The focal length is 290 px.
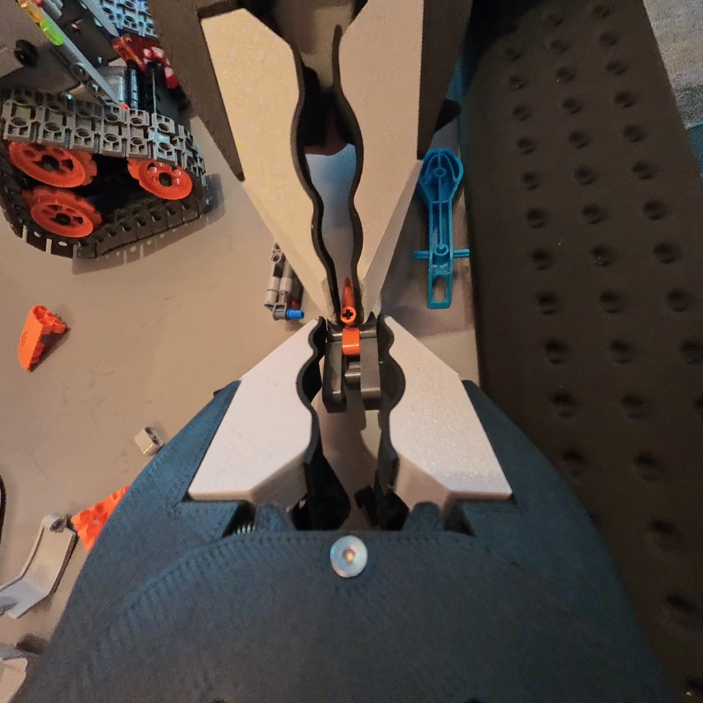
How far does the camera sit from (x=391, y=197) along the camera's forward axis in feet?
0.34

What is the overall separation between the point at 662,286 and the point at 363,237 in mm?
125

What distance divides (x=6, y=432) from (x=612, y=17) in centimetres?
43.8

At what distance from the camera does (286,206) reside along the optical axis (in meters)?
0.10

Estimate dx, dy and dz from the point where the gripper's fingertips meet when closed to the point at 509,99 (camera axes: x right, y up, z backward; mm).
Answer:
(85, 120, -7)

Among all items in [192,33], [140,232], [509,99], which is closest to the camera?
[192,33]

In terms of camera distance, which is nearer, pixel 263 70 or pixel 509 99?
pixel 263 70

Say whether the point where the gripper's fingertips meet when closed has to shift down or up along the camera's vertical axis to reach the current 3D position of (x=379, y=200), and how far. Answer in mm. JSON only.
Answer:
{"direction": "up", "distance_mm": 38}

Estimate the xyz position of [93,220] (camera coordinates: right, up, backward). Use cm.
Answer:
(-18.4, 9.3, -21.0)

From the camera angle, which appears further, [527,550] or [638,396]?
[638,396]

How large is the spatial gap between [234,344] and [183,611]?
14.9cm

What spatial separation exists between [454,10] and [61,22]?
249 millimetres

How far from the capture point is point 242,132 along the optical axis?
3.78 inches

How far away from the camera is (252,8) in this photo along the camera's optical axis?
0.284ft

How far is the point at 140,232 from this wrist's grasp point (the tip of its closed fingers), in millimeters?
180

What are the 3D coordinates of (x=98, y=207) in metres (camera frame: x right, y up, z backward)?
(-0.185, 0.105, -0.216)

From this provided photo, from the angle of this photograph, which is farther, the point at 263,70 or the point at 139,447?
the point at 139,447

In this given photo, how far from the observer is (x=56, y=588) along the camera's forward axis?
16.1 cm

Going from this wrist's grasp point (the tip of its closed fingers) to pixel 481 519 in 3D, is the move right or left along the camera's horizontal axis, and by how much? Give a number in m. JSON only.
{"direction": "right", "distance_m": 0.025}

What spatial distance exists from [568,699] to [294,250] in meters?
0.12

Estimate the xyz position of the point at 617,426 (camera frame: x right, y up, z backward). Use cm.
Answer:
(10.1, -2.8, -11.2)

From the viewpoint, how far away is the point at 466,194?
6.56 inches

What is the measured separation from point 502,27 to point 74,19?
10.12 inches

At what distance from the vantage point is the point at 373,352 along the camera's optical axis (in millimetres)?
129

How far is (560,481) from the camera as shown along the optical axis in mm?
65

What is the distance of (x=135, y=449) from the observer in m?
0.17

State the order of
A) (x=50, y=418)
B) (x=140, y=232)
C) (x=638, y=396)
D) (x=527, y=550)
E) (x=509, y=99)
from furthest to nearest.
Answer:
(x=140, y=232), (x=50, y=418), (x=509, y=99), (x=638, y=396), (x=527, y=550)
